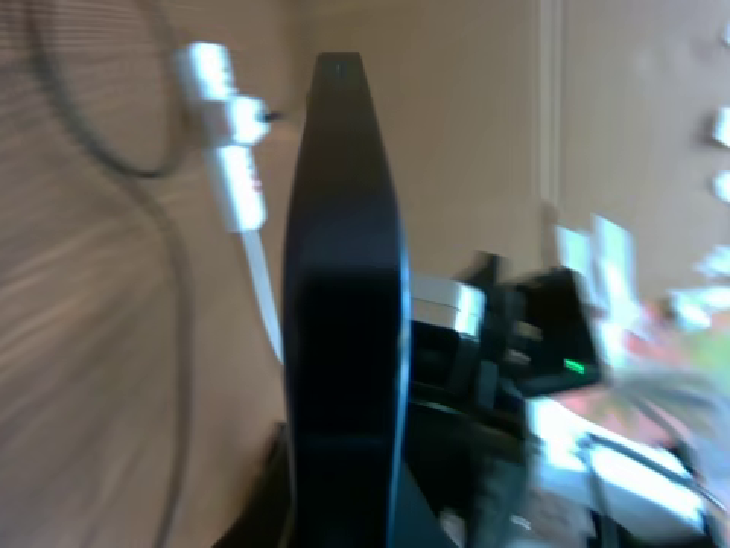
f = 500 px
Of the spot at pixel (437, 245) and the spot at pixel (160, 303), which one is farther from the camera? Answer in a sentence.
Of the spot at pixel (160, 303) and the spot at pixel (437, 245), the one sitting further away is the spot at pixel (437, 245).
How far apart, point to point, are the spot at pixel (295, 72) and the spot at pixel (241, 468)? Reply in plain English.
Straight-line distance, the spot at pixel (295, 72) to the spot at pixel (241, 468): 26.5 inches.
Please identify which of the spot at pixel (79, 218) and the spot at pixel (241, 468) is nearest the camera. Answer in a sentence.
Comparing how far the spot at pixel (79, 218) and the spot at pixel (241, 468) are from the camera, the nearer is the spot at pixel (79, 218).
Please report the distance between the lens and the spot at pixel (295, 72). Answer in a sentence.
The camera's distance to the spot at pixel (295, 72) comes out to 35.0 inches.
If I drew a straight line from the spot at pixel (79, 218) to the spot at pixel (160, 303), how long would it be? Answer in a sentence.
The vector from the spot at pixel (79, 218) to the spot at pixel (160, 303) has a length of 4.4 inches.
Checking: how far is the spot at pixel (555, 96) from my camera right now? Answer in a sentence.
The distance between the lens and the spot at pixel (555, 96) is 33.9 inches.
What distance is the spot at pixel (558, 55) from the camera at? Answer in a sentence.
The camera sees the spot at pixel (558, 55) at a depth of 32.8 inches.
